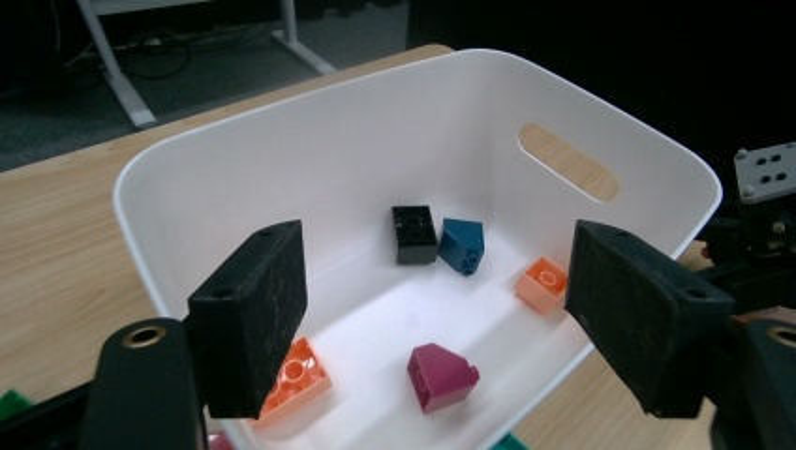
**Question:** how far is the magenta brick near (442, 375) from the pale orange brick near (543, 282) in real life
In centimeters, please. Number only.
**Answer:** 11.6

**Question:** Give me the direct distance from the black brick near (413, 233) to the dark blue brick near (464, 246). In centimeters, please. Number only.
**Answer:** 4.2

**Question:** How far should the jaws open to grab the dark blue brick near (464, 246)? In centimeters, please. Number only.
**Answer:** 3.5

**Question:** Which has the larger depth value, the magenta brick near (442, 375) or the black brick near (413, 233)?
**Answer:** black brick

